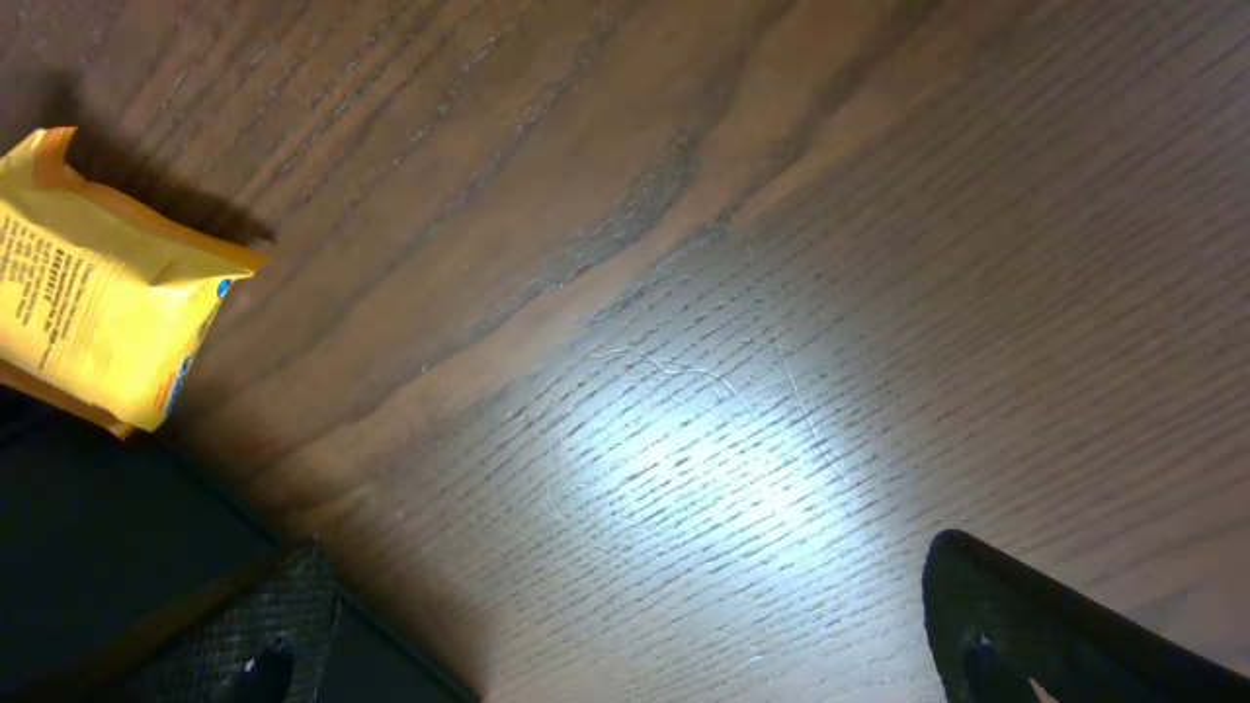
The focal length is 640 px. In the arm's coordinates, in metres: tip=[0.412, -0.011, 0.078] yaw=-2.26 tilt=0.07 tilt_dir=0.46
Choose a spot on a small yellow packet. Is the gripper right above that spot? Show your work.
Small yellow packet: at (114, 276)
Where the gripper would land: (640, 348)
Offset right in the picture ≈ -0.126 m
Offset up in the picture ≈ 0.026 m
Picture right, in the arm's axes = (cos(yaw), sin(yaw)) = (cos(-2.26), sin(-2.26)) = (-0.636, -0.772)
Picture up, in the arm's axes = (-sin(yaw), cos(yaw)) = (0.772, -0.636)
Move = offset right × picture right + offset up × picture up = -0.126 × (-0.636, -0.772) + 0.026 × (0.772, -0.636) = (0.100, 0.081) m
Goal = tip + move = (0.412, -0.011) + (0.100, 0.081) = (0.512, 0.070) m
Distance to move = √(0.100² + 0.081²) = 0.129 m
Lined up (within 0.02 m)? 0.129 ≥ 0.02, so no
